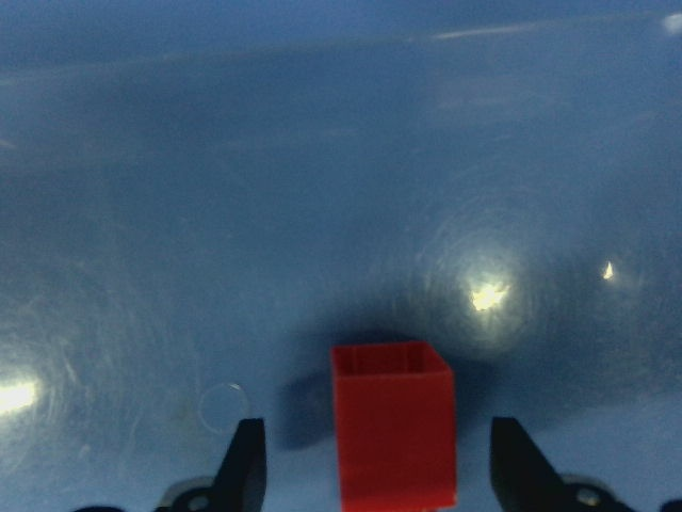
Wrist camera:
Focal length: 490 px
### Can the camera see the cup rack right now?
no

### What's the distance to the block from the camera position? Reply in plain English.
The camera is 129mm from the block.

